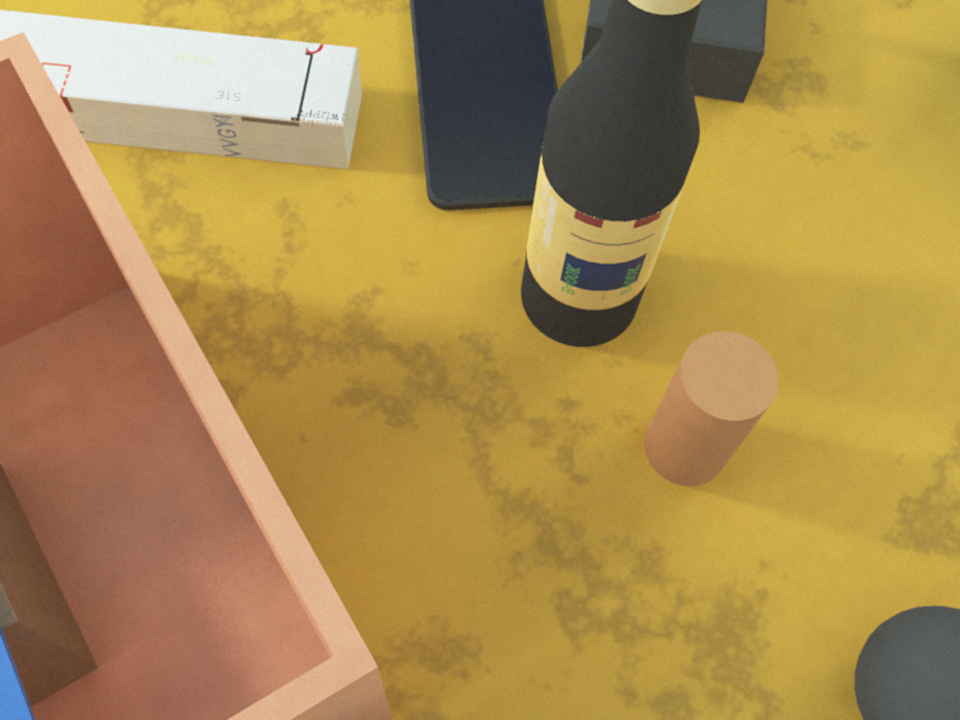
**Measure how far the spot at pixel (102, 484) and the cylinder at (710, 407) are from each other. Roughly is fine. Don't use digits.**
Twenty-seven centimetres.

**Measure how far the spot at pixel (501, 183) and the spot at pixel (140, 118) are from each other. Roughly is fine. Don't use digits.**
Nineteen centimetres.

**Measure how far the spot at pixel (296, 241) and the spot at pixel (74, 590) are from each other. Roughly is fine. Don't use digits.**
Twenty centimetres.

